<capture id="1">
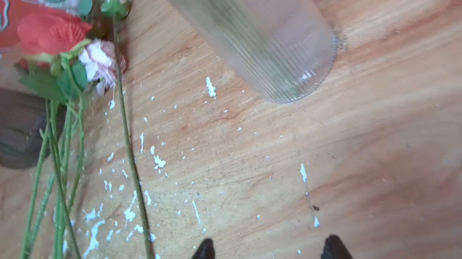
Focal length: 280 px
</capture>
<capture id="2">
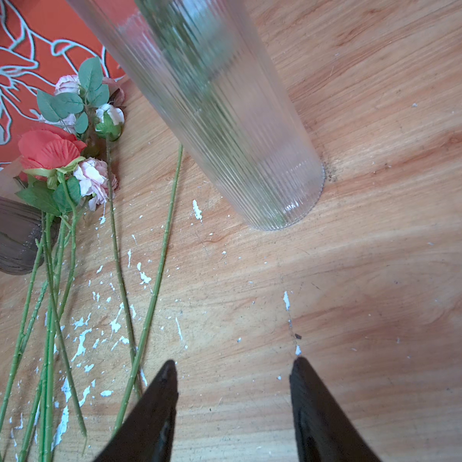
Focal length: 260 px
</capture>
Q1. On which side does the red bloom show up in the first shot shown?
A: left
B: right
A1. A: left

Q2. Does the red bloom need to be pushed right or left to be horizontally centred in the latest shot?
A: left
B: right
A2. B: right

